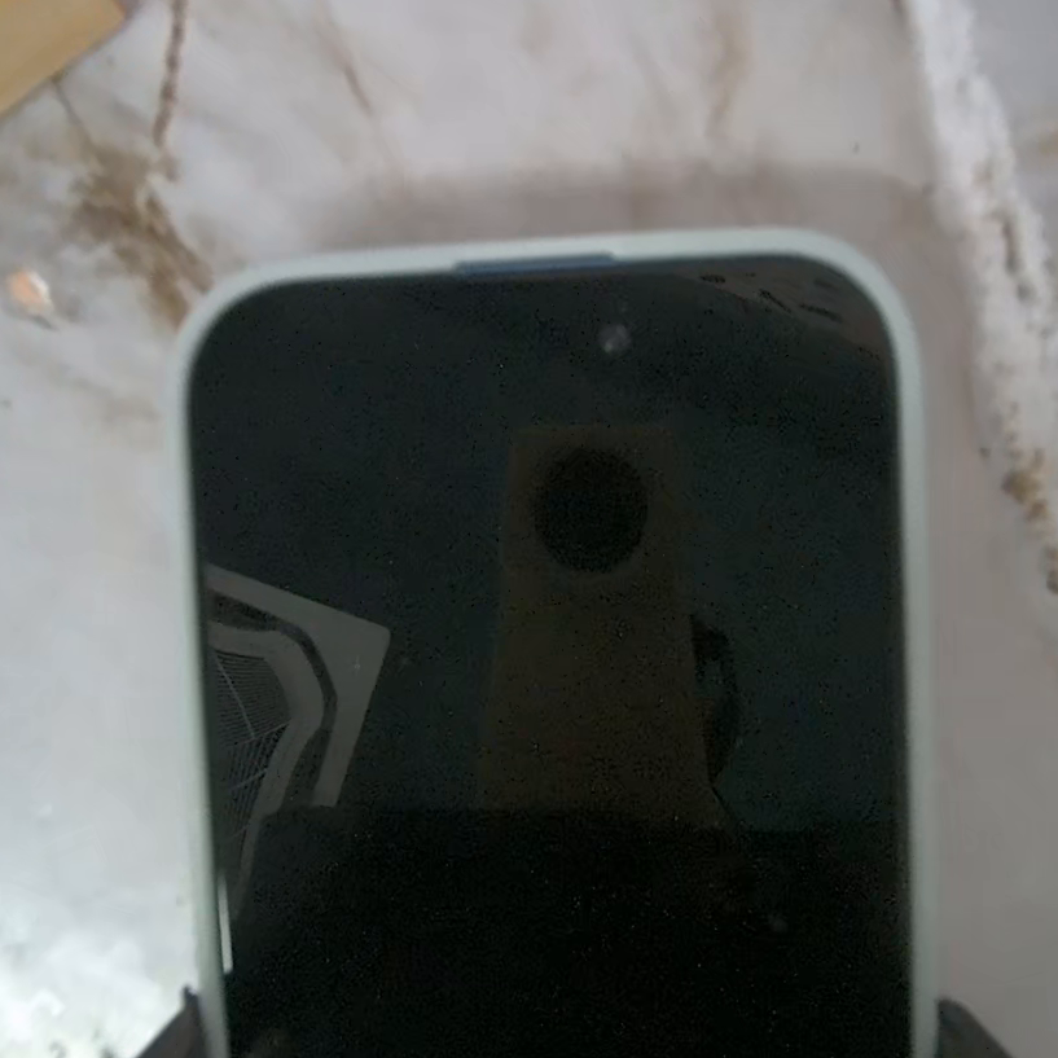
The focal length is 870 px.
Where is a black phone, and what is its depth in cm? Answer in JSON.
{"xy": [552, 473], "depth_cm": 8.7}
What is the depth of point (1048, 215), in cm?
9.5
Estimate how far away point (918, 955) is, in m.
0.086
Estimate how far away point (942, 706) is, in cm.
9.8
